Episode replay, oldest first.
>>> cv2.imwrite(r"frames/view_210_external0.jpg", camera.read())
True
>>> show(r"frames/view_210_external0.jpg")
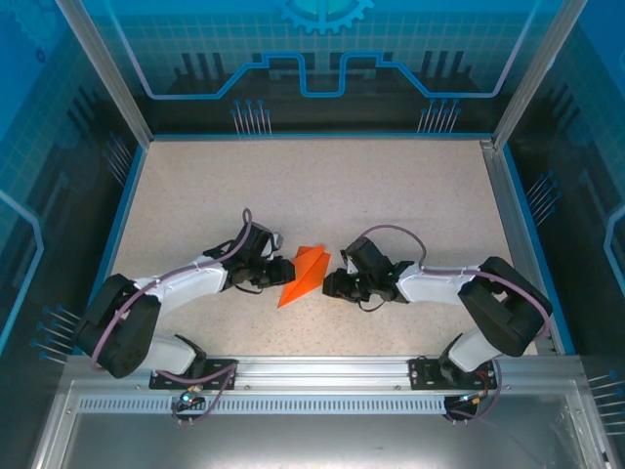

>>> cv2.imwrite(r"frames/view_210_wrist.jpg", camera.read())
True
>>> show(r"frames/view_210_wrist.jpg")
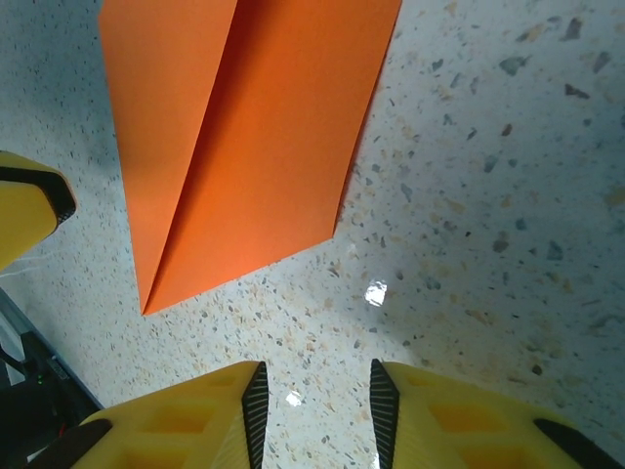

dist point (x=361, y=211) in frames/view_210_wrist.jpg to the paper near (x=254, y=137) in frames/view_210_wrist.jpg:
4.2 centimeters
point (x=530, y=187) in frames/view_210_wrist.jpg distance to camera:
7.3 centimeters
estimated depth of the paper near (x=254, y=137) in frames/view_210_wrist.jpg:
11.6 centimeters
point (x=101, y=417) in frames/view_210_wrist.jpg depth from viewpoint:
6.5 centimeters
